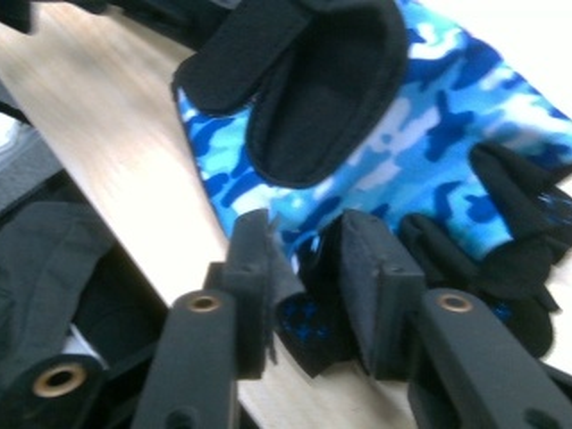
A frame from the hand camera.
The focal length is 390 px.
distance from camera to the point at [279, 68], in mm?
116
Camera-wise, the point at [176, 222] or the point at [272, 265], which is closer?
point at [272, 265]
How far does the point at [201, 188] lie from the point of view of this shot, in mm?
145
